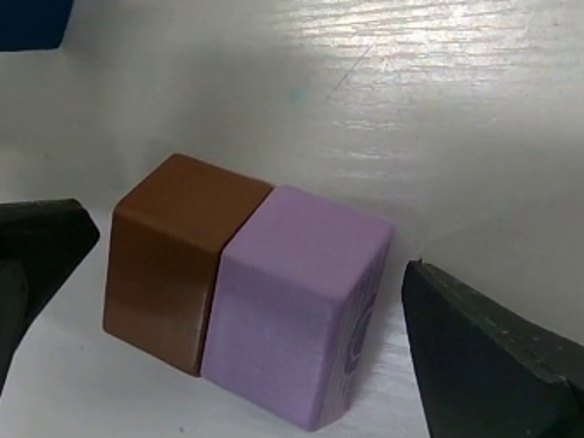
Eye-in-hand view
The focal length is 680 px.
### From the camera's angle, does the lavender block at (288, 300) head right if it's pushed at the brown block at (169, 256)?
no

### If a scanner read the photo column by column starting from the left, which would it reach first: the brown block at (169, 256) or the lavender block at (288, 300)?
the brown block

